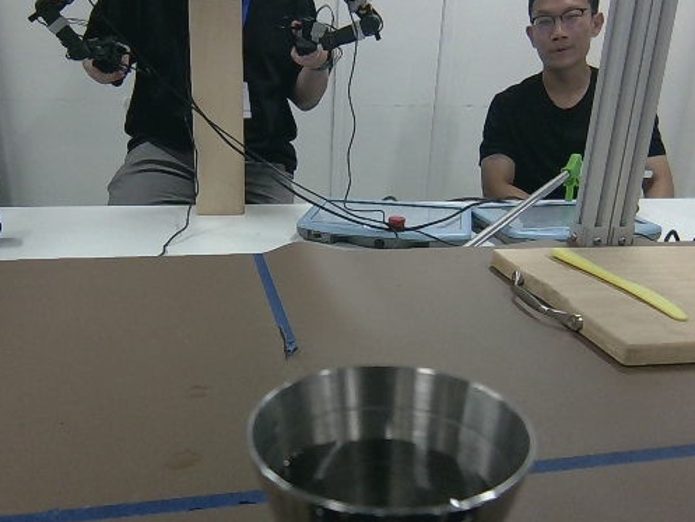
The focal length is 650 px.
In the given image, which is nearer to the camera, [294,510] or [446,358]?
[294,510]

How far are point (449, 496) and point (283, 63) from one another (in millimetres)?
1597

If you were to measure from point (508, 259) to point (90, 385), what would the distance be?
40.8cm

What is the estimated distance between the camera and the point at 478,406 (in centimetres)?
12.6

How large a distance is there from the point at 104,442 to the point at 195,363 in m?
0.104

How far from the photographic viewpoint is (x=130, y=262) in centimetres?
64.9

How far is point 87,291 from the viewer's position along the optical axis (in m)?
0.567

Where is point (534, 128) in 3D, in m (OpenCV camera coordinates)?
(0.535, -0.379, 1.895)

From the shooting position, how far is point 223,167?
1.237 metres

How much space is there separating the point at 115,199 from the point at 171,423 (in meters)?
1.145

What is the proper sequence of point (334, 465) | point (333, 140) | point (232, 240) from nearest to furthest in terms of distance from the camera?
1. point (334, 465)
2. point (232, 240)
3. point (333, 140)

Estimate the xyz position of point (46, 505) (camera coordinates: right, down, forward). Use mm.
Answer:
(-142, 115, 298)

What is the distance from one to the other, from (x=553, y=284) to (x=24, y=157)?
7.215 feet

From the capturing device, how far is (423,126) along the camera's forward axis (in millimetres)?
2665

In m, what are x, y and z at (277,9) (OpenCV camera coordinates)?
(-0.168, -0.603, 1.583)

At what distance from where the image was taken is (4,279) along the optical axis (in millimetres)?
586

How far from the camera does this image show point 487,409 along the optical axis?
125 mm

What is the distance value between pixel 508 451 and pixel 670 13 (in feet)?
2.326

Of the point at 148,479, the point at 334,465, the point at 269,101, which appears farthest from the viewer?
the point at 269,101

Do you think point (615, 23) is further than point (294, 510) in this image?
Yes

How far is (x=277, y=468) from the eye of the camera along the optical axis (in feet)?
0.404

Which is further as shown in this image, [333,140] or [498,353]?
[333,140]

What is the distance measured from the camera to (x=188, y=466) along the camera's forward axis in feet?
1.092
